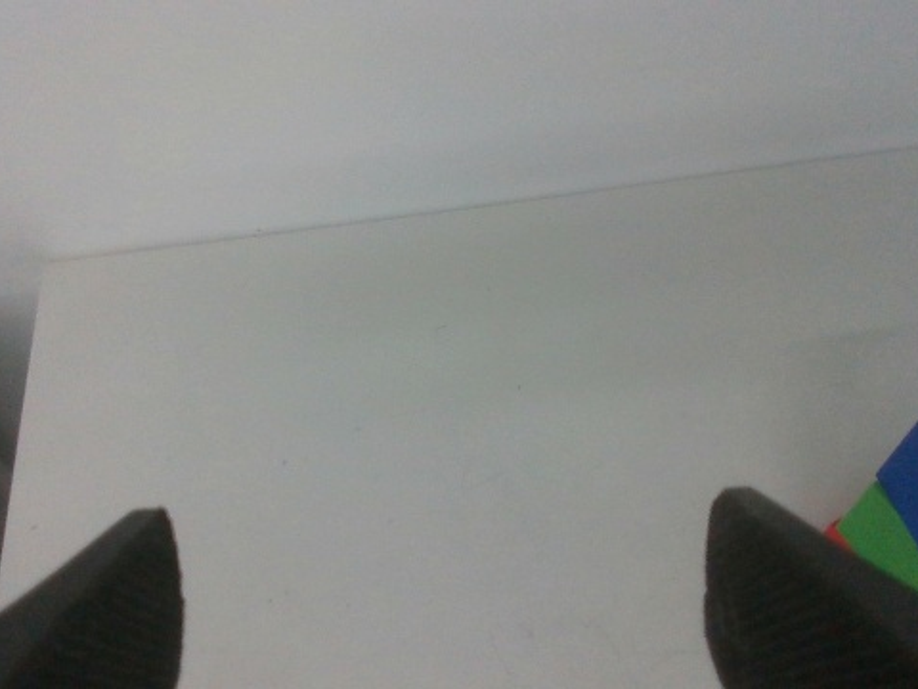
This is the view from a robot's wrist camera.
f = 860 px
What's the along-axis gap between the gripper tips and the green cube? Roughly is fine. Reply in plain English.
Answer: In the pointing direction, the distance still to close between the jaws and the green cube is 10 in.
Please say if the green cube is on the left or right of the tool. Reply in plain English.
Answer: In the photo, the green cube is found to the right of the gripper.
